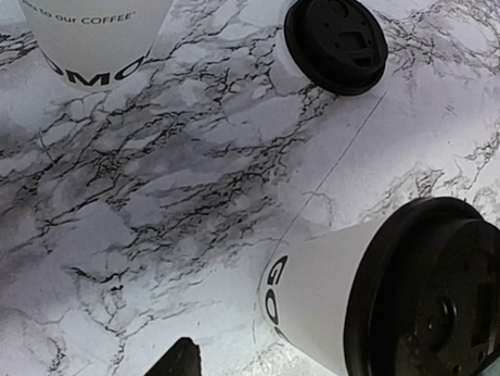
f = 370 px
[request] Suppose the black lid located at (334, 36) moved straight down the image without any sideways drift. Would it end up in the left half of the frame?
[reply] No
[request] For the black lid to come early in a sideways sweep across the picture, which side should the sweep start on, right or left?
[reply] Right
